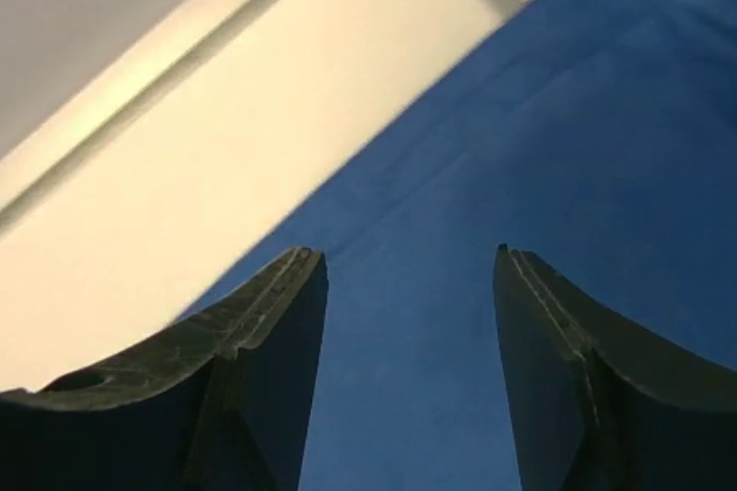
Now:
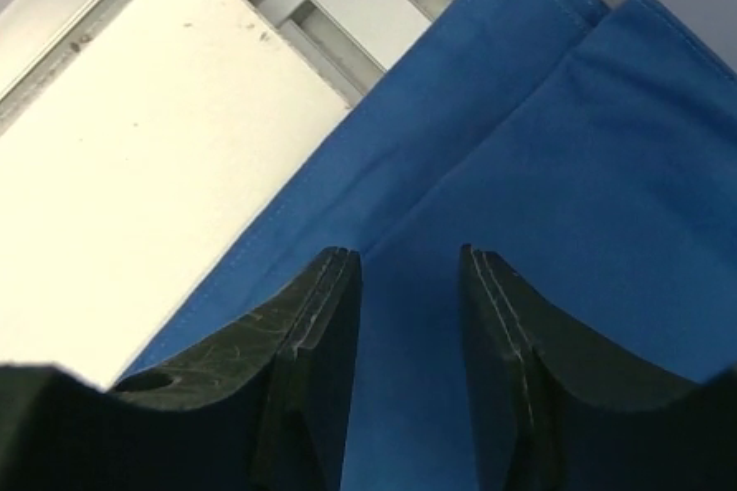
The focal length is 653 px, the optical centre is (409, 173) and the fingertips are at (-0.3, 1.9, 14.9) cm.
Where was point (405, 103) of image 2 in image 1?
[535, 29]
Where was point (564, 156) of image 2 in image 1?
[652, 75]
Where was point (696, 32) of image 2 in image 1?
out of view
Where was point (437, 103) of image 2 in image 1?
[559, 30]
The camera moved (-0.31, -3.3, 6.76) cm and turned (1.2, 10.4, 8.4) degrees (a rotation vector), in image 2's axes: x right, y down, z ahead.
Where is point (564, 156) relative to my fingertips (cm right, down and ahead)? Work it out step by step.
In image 1: (652, 75)
Lens distortion: small
Corrected for the turn = (652, 75) rotated by (-1.2, -10.4, -8.4) degrees = (509, 69)
Parallax in y = 69 - 156 = -87 px
Pixels from centre = 69 - 173 = -104 px
Depth = (focal length * move down - pixels from centre * move ahead) / parallax = (653 * (-3.3) - (-104) * 6.76) / (-87) = (-2154.9 - (-703.04)) / (-87) = -1451.86 / (-87) = 16.7 cm
Right of the camera = (x - centre x) * depth / focal length = (564 - 409) * 16.7 / 653 = 4.0 cm
Down from the camera = (y - centre y) * depth / focal length = (156 - 173) * 16.7 / 653 = -0.4 cm
From the fingertips = (right, down, depth) - fingertips = (4.0, -0.4, 16.7) - (-0.3, 1.9, 14.9) = (4.3, -2.3, 1.8) cm
Is that point where the fingertips would close? no
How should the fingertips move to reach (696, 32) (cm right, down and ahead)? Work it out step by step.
In image 1: out of view, so can't triangulate
Depth by eye: about 15.9 cm
Right of the camera = (x - centre x) * depth / focal length = (696 - 409) * 15.9 / 653 = 7.0 cm
Down from the camera = (y - centre y) * depth / focal length = (32 - 173) * 15.9 / 653 = -3.4 cm
From the fingertips = (right, down, depth) - fingertips = (7.0, -3.4, 15.9) - (-0.3, 1.9, 14.9) = (7.3, -5.3, 1.0) cm
Is that point where the fingertips would close? no
